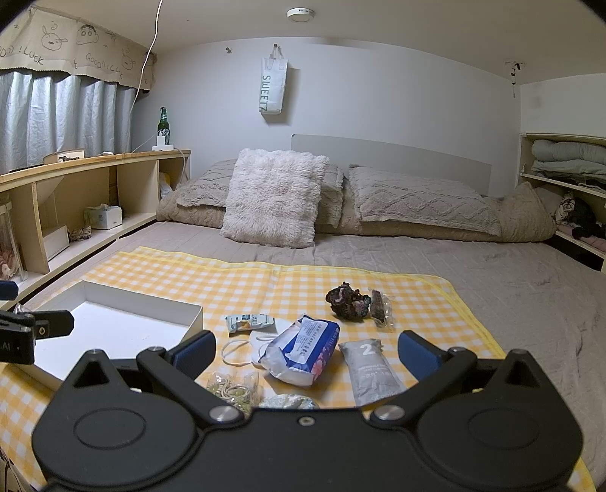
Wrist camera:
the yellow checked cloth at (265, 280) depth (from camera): 71.1 centimetres.
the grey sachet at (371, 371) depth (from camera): 38.6 centimetres.
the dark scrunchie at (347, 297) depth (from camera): 55.2 centimetres.
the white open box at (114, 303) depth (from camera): 48.3 centimetres.
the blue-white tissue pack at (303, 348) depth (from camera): 38.5 centimetres.
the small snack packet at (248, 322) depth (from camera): 49.8 centimetres.
